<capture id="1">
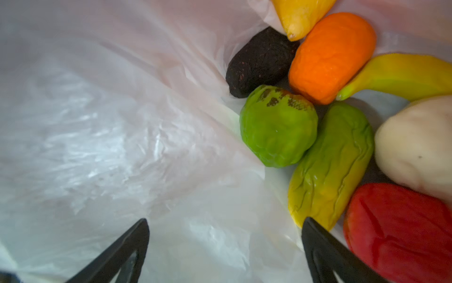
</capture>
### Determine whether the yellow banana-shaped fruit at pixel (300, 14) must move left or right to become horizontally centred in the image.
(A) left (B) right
(A) left

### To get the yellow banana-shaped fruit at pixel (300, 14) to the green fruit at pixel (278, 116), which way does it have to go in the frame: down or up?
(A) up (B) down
(B) down

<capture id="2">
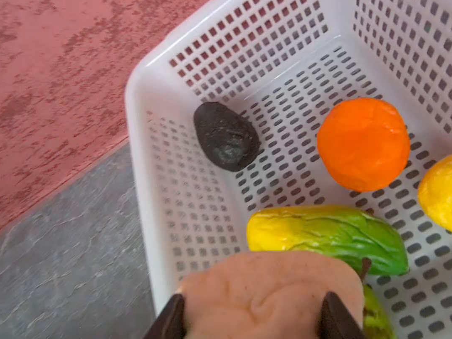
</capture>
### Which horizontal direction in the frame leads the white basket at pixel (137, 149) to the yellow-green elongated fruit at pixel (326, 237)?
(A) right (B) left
(A) right

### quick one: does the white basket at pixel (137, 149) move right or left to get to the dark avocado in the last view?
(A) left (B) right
(B) right

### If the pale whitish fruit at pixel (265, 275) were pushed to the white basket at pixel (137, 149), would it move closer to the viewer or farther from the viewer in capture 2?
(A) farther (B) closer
(A) farther

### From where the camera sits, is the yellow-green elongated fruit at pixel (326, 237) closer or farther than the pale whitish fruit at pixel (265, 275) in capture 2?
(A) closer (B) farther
(B) farther

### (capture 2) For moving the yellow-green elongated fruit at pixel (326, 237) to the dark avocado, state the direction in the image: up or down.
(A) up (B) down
(A) up

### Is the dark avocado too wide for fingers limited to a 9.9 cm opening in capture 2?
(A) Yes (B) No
(B) No

